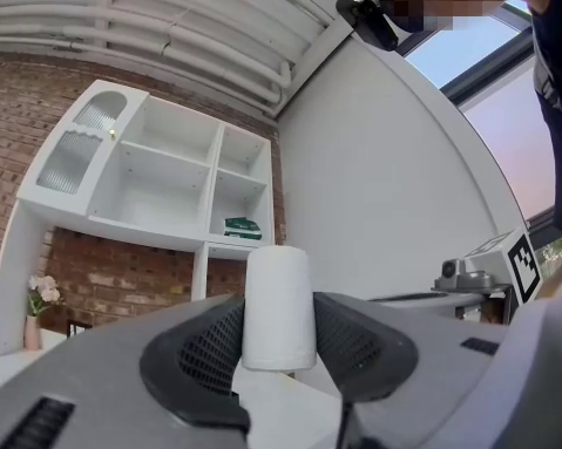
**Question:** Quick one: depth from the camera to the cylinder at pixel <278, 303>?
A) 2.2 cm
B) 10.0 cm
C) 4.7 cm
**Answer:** B) 10.0 cm

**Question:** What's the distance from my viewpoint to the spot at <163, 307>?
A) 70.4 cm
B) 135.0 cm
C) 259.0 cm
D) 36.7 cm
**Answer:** A) 70.4 cm

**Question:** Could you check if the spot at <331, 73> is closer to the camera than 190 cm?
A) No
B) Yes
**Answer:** B) Yes

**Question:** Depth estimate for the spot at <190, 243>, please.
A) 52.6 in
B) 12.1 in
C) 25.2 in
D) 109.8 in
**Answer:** C) 25.2 in

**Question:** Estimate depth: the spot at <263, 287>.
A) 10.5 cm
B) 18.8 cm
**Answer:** A) 10.5 cm

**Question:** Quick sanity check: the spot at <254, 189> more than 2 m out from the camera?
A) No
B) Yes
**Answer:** A) No

